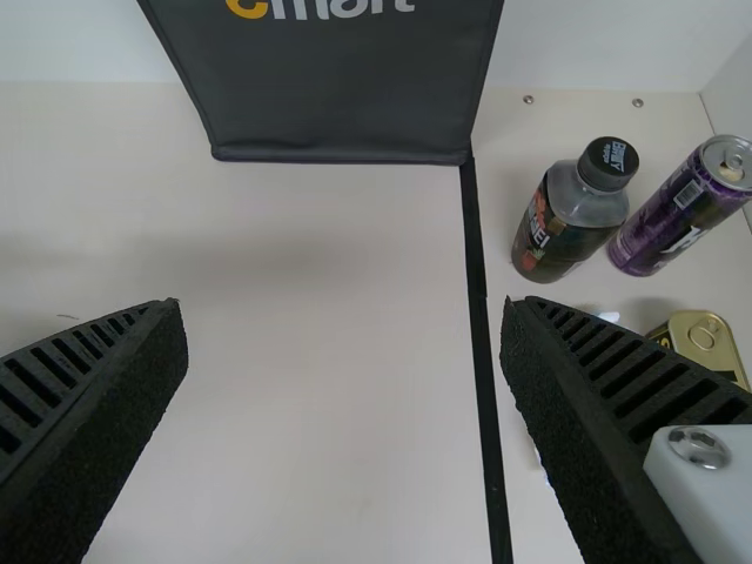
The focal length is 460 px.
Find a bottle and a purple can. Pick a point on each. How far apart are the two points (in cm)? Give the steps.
Bottle: pixel (578, 208), depth ≈ 37.2 cm
Purple can: pixel (711, 185), depth ≈ 36.4 cm
Gap across the image ≈ 10.5 cm
Depth gap = 37.2 - 36.4 = 0.8 cm
Total distance = √(gap across the image² + depth gap²) = √(10.5² + 0.8²) = 10.5 cm
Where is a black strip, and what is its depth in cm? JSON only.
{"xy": [474, 240], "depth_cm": 50.6}
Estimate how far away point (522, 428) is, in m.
0.42
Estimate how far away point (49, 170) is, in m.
0.53
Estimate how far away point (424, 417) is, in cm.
42.5
